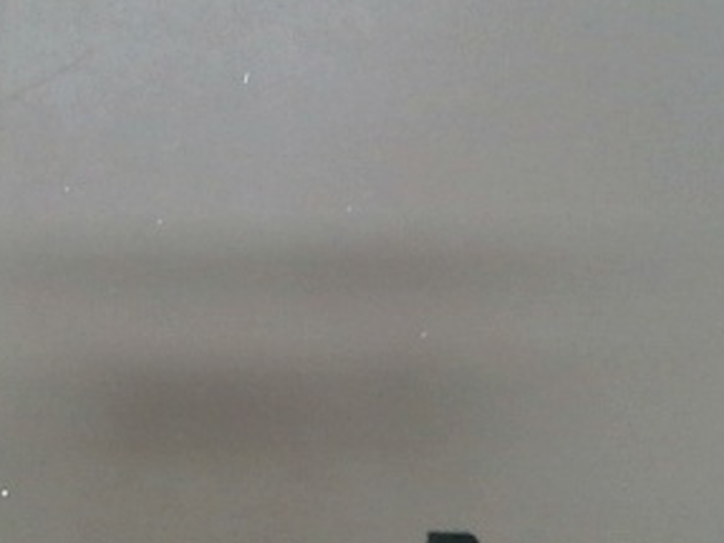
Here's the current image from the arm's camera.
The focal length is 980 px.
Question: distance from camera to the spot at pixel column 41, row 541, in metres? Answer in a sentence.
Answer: From the viewpoint of this photo, the spot at pixel column 41, row 541 is 0.562 m away.

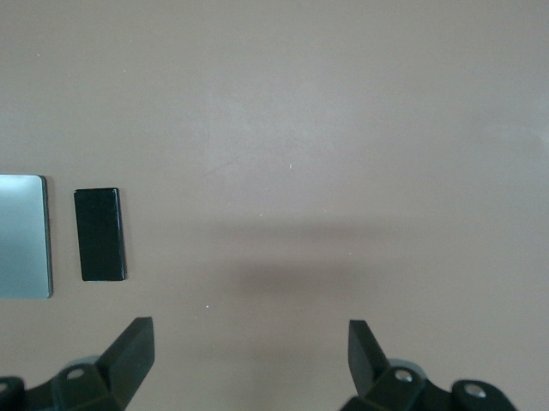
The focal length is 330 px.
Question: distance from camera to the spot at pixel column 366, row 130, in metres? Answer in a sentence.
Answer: From the viewpoint of this photo, the spot at pixel column 366, row 130 is 0.536 m away.

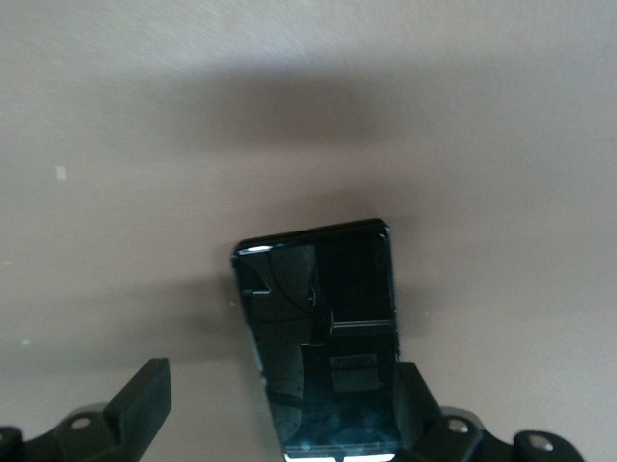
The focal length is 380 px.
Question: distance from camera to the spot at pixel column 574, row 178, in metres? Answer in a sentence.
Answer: From the viewpoint of this photo, the spot at pixel column 574, row 178 is 0.170 m away.

